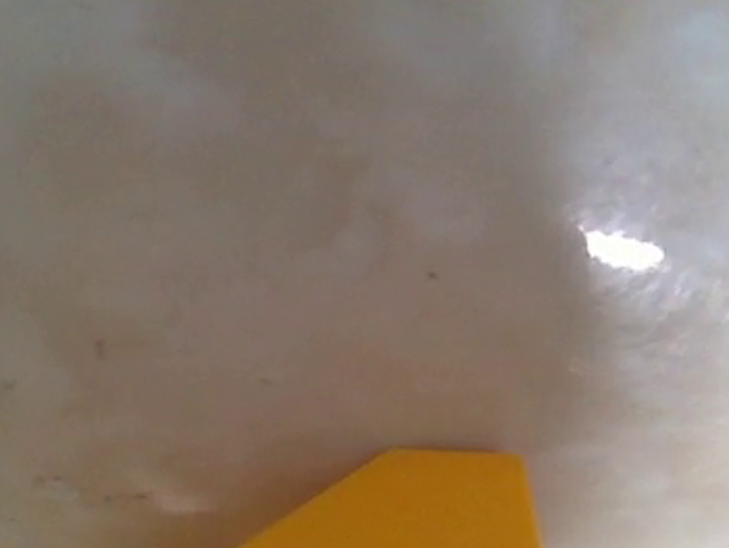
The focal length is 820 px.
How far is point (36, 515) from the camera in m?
0.080

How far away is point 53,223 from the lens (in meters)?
0.063

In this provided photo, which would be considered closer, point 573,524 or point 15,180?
point 15,180

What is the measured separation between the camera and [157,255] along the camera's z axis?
6.6 centimetres

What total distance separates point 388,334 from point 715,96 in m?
0.032

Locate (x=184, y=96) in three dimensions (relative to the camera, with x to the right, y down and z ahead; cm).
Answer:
(-1.3, -1.3, 5.9)

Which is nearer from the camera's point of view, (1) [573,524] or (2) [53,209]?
(2) [53,209]

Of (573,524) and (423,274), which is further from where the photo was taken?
(573,524)

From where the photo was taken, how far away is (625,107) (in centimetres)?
6.4

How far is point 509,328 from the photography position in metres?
0.075

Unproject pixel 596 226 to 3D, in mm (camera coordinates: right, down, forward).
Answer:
(19, -4, 70)

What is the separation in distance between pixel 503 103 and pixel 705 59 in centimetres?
1.5

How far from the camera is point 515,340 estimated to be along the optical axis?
75 mm

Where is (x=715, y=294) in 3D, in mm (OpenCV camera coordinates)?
(32, 2, 75)

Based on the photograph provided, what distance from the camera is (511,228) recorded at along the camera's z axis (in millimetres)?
69

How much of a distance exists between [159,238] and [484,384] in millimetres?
33

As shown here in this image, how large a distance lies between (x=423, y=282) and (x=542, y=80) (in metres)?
0.019

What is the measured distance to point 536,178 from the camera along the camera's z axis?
0.067 metres

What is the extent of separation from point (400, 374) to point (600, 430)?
2.3 cm

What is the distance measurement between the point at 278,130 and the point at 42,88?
0.66 inches

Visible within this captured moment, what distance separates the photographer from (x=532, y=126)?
0.064m
